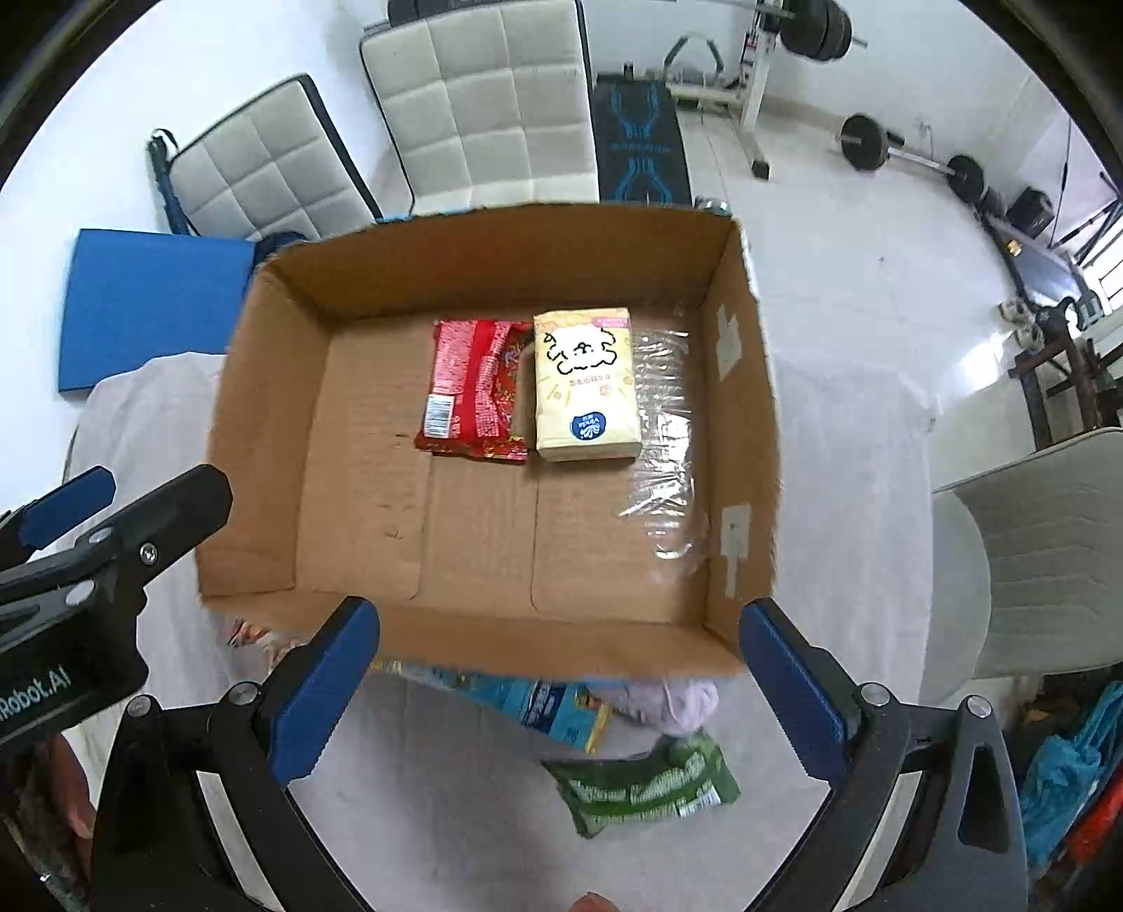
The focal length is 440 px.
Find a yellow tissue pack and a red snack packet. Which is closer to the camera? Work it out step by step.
Yellow tissue pack: at (587, 383), depth ≈ 24.1 cm
Red snack packet: at (472, 400), depth ≈ 27.9 cm
Depths: 24.1 < 27.9
Closer to the camera: yellow tissue pack
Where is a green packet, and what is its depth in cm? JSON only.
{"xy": [643, 783], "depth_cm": 22.4}
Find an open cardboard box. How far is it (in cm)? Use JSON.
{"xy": [752, 421], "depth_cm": 20.3}
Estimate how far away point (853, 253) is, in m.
1.069
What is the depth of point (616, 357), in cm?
24.2
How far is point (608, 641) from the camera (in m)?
0.221
